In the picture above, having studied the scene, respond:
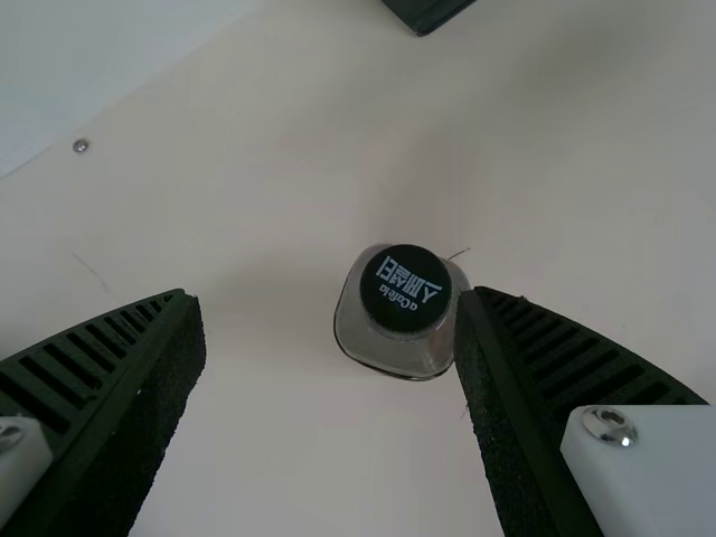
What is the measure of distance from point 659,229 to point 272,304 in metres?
0.316

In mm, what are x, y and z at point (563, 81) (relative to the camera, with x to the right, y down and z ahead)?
(185, -162, 389)

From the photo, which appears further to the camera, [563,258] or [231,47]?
[231,47]

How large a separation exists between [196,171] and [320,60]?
15.7 centimetres

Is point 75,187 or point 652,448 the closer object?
point 652,448

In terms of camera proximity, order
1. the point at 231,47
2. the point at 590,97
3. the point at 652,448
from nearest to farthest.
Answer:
the point at 652,448, the point at 590,97, the point at 231,47

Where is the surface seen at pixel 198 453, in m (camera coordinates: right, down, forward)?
(-0.119, 0.144, 0.324)

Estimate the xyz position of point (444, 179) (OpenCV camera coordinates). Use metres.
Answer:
(0.074, -0.070, 0.371)

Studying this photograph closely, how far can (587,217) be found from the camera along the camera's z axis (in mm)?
353

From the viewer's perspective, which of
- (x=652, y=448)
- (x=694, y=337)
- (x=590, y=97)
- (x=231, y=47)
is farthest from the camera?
(x=231, y=47)

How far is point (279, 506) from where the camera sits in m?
0.311

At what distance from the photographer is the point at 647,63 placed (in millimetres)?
388

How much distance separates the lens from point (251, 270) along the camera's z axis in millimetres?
361

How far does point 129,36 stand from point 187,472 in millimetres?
365

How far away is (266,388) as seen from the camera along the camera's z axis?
0.334 meters

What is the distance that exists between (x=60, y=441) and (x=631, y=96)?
0.459 metres

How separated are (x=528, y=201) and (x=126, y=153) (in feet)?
1.181

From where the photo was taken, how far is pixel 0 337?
360 mm

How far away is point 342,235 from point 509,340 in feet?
0.899

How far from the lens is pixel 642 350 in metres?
0.323

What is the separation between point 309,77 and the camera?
1.341 feet

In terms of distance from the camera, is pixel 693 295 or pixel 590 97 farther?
pixel 590 97

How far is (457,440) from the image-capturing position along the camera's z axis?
31.5 cm
